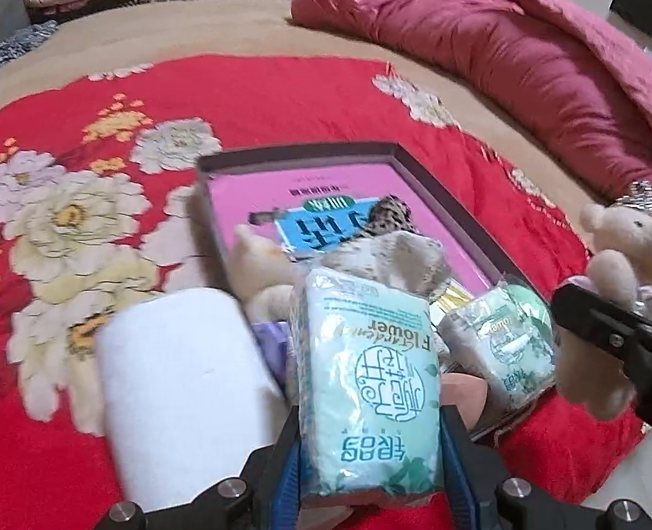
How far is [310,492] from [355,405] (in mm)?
27

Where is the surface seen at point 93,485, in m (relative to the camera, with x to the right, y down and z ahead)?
(-0.140, 0.117, 0.159)

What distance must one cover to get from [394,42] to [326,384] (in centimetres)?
104.9

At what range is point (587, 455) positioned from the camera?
0.210 meters

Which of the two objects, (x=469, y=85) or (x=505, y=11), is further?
(x=469, y=85)

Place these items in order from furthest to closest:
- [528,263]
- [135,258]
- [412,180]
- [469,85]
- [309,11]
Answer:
[309,11] → [469,85] → [412,180] → [528,263] → [135,258]

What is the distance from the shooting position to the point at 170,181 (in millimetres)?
356

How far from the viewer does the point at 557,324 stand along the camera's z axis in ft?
0.442

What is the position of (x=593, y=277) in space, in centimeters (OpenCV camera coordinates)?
(11.2, 0.2, 13.0)

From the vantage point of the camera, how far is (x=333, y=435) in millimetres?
89

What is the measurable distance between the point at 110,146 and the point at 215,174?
0.183 m

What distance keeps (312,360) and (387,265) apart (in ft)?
0.269

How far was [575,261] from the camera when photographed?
381mm

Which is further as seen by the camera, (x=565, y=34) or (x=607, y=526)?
(x=565, y=34)

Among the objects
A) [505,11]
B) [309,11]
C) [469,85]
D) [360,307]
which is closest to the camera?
[360,307]

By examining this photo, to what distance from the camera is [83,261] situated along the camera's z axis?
267 millimetres

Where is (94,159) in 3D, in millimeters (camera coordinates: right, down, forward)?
(-276, -132, 374)

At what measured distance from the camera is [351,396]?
0.097 meters

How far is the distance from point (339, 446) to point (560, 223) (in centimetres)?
46.4

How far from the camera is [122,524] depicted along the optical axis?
0.193ft

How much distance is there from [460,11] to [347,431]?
102.8cm

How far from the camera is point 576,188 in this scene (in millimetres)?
539
